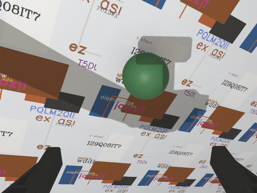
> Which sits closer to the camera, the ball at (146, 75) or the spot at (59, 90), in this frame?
the ball at (146, 75)
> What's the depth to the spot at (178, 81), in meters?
approx. 0.312 meters
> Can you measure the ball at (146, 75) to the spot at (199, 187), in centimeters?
approx. 44.2 centimeters
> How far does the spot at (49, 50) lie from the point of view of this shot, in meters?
approx. 0.236 meters
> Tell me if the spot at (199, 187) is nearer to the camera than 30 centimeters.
no
